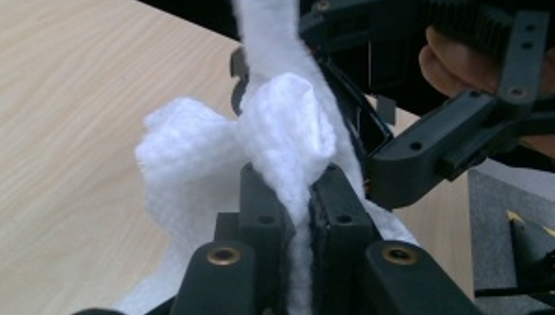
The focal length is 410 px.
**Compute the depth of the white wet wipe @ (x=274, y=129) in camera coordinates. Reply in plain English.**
I'd say 93 millimeters.

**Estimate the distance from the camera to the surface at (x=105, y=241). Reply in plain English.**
The depth is 230 millimeters.

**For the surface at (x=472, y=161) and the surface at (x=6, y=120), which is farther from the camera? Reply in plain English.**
The surface at (x=6, y=120) is the more distant one.

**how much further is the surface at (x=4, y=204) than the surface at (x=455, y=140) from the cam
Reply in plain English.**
The surface at (x=4, y=204) is 112 millimeters farther back.

